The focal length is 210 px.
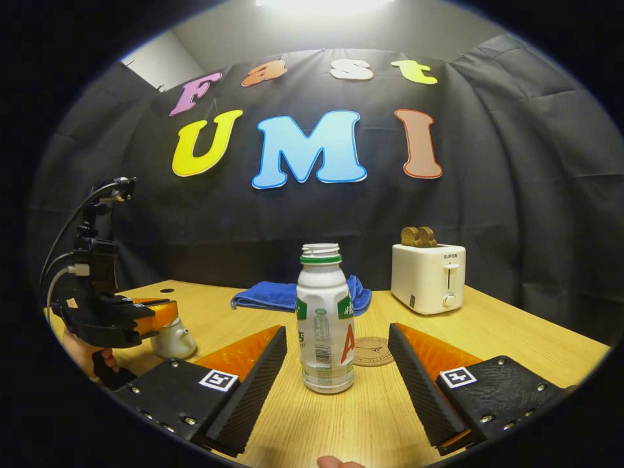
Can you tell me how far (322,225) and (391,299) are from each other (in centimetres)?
30.9

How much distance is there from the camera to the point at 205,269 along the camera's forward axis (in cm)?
67.6

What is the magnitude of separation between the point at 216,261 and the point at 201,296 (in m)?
0.166

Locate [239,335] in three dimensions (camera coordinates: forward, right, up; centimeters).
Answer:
(32.5, -14.0, -20.9)

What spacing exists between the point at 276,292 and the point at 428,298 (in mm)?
371

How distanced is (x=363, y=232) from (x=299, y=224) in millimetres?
190

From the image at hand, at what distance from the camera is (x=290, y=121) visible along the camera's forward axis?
1.960 ft

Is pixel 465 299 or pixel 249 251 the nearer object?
pixel 465 299

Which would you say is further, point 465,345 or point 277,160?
point 277,160

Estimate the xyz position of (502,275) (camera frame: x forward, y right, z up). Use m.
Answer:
(0.485, 0.669, -0.167)

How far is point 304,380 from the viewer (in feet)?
0.594

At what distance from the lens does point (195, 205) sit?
665mm

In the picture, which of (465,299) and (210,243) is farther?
(210,243)

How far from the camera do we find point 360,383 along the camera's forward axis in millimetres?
185

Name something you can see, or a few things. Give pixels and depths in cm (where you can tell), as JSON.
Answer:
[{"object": "water bottle", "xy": [324, 318]}, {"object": "round coaster", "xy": [373, 351], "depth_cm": 25.7}, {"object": "white teapot", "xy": [173, 340]}, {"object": "folded blue towel", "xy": [272, 296], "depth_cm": 49.2}, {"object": "white toaster", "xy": [428, 278], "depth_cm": 35.3}, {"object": "wooden tabletop", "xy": [503, 338]}]

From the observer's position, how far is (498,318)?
251 millimetres

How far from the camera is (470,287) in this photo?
1.554ft

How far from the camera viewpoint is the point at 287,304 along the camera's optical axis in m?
0.460
